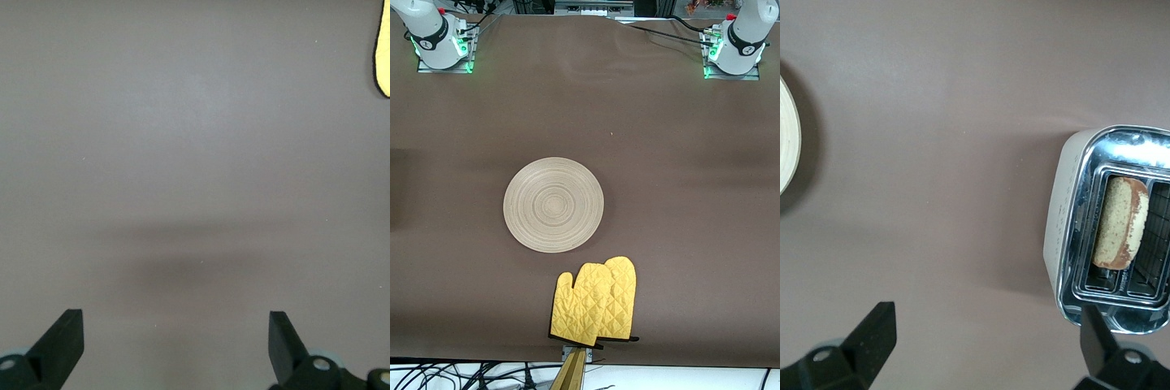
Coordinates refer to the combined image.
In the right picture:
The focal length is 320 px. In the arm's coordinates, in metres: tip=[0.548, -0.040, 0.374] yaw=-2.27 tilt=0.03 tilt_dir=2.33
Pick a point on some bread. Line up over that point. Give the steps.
Bread: pixel (1120, 223)
Where the gripper would land: (1004, 199)
Offset right in the picture ≈ 0.127 m
Offset up in the picture ≈ 0.004 m
Picture right, in the arm's axes = (cos(yaw), sin(yaw)) = (cos(-2.27), sin(-2.27)) = (-0.644, -0.765)
Picture up, in the arm's axes = (-sin(yaw), cos(yaw)) = (0.765, -0.644)
Move = offset right × picture right + offset up × picture up = 0.127 × (-0.644, -0.765) + 0.004 × (0.765, -0.644) = (-0.079, -0.100) m
Target = tip + move = (0.548, -0.040) + (-0.079, -0.100) = (0.469, -0.140) m
Length of the move = √((-0.079)² + (-0.100)²) = 0.127 m
Already lined up (within 0.02 m)? 0.127 ≥ 0.02, so no
